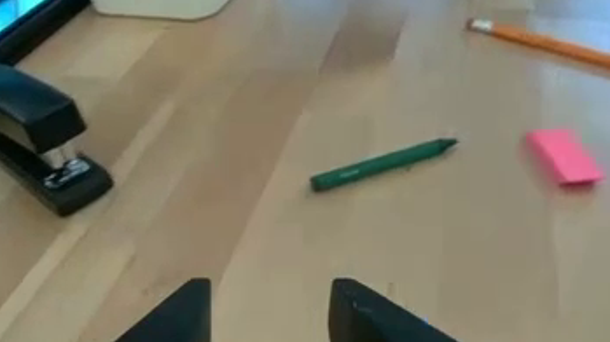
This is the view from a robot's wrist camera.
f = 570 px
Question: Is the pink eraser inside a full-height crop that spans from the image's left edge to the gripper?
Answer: No.

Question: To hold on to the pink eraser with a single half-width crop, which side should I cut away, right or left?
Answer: Left.

